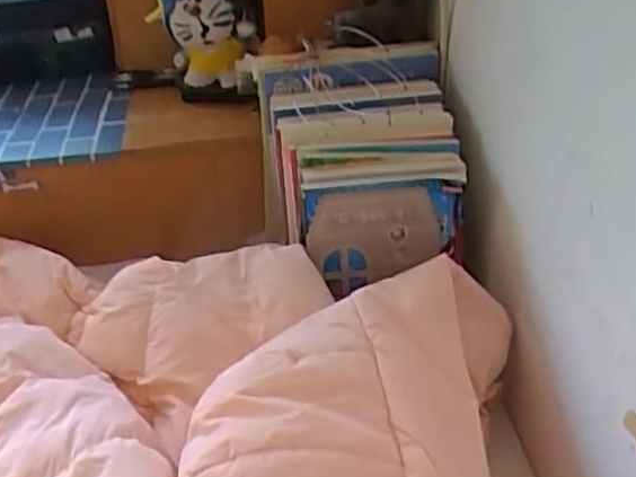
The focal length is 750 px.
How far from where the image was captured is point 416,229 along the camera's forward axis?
712mm

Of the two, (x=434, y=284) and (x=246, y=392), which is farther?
(x=434, y=284)

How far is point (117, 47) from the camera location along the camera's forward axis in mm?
949

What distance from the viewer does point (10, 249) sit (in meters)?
0.785

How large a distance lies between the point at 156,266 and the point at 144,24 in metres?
0.348

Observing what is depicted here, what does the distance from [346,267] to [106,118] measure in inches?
14.38

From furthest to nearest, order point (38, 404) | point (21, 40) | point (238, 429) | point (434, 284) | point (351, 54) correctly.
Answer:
1. point (21, 40)
2. point (351, 54)
3. point (434, 284)
4. point (38, 404)
5. point (238, 429)

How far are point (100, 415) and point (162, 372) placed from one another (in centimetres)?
8.8

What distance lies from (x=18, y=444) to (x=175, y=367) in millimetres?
148

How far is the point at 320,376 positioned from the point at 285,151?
10.01 inches

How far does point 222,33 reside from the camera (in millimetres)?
852

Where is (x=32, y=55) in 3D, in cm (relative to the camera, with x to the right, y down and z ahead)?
(-36.4, -23.3, 91.2)

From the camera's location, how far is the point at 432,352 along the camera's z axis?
59.2cm

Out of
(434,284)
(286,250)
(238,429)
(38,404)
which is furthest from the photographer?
(286,250)

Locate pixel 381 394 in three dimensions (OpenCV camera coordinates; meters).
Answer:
(0.045, 0.112, 0.552)

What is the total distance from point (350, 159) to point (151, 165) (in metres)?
0.233

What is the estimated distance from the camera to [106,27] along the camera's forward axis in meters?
0.932

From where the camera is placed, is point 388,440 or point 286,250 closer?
point 388,440

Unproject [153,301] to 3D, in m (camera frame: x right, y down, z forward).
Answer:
(-0.151, 0.059, 0.682)

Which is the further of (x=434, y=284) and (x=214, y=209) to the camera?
(x=214, y=209)

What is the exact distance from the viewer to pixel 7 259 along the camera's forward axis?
0.767m

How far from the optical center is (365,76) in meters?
0.772

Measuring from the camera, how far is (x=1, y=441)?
56.3cm
